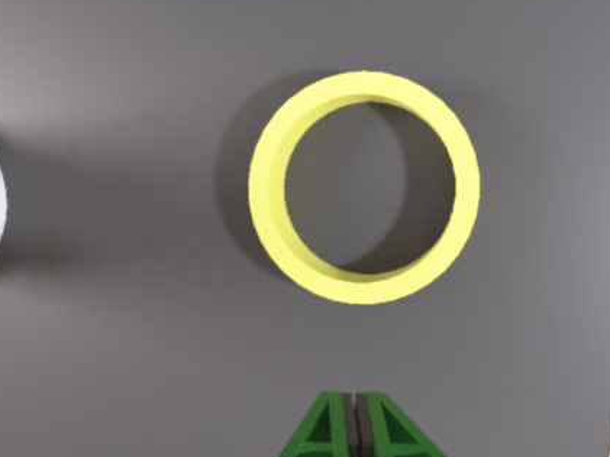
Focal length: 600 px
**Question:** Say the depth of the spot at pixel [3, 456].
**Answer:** Around 32.2 centimeters

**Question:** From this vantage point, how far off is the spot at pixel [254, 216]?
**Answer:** Around 25.2 centimeters

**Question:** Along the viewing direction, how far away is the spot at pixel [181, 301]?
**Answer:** Around 28.9 centimeters

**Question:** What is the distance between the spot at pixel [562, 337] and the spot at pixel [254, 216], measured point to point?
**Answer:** Around 13.7 centimeters

